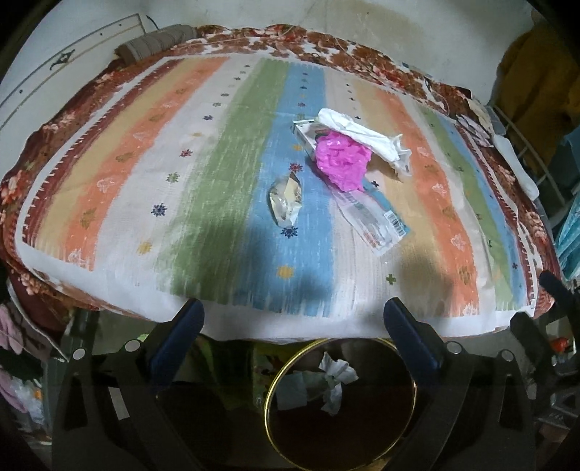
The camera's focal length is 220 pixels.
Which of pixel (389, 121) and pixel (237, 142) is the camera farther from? pixel (389, 121)
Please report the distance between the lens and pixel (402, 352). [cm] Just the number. 8.1
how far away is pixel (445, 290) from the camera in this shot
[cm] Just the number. 29.9
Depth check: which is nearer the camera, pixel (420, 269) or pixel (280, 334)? pixel (280, 334)
